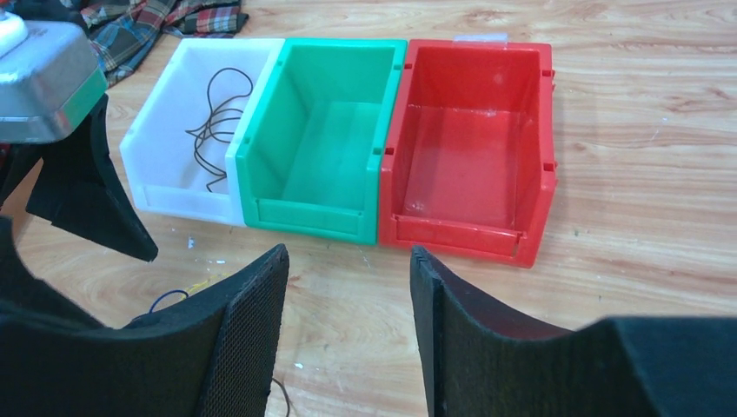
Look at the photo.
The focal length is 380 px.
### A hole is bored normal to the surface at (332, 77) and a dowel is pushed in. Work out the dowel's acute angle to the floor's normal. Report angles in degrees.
90

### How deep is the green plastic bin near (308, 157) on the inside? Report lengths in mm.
78

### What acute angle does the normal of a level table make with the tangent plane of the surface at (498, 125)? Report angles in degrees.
89

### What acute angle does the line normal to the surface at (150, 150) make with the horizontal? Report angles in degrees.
1

